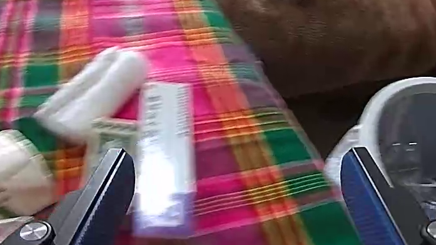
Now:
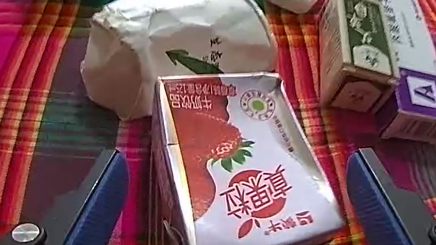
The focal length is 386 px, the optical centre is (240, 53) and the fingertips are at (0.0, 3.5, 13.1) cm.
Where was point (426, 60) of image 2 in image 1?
[177, 180]
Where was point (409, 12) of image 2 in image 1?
[172, 131]
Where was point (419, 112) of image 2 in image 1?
[154, 234]
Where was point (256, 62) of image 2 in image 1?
[37, 198]
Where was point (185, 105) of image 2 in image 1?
out of view
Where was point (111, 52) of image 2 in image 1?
out of view
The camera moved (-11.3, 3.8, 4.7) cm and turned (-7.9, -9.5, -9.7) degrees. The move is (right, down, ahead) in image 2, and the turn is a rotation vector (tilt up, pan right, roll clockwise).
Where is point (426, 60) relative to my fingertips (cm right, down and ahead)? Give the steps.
Match in image 1: (177, 180)
Lens distortion: too large to triangulate
Depth ≈ 19.3 cm
Right of the camera ≈ 10.1 cm
Down from the camera ≈ 0.4 cm
From the fingertips = (right, down, depth) - fingertips = (10.1, 0.4, 19.3) - (0.0, 3.5, 13.1) = (10.1, -3.1, 6.2) cm
Between the fingers? no
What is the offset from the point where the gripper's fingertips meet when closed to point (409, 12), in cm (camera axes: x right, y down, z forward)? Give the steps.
Match in image 1: (172, 131)
Lens distortion: too large to triangulate
Depth ≈ 22.4 cm
Right of the camera ≈ 10.6 cm
Down from the camera ≈ -2.6 cm
From the fingertips = (right, down, depth) - fingertips = (10.6, -2.6, 22.4) - (0.0, 3.5, 13.1) = (10.6, -6.1, 9.3) cm
Between the fingers? no
